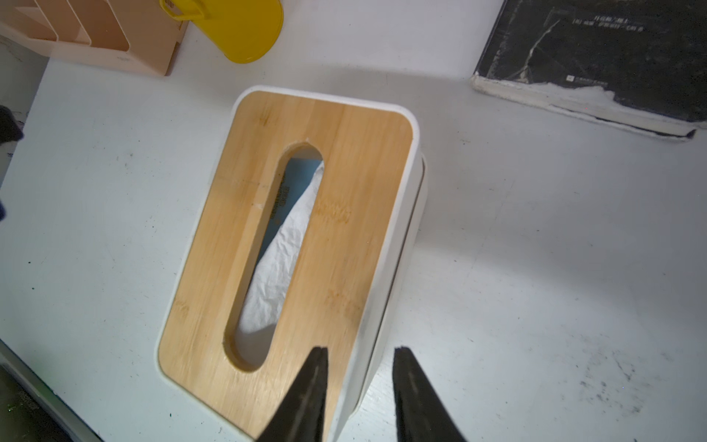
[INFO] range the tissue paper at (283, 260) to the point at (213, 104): 10 in
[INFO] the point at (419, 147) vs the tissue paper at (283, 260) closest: the point at (419, 147)
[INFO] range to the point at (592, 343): 7 in
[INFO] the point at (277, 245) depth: 6 in
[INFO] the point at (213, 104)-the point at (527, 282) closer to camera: the point at (527, 282)
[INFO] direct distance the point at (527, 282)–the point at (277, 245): 7 in
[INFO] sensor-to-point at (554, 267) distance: 7 in
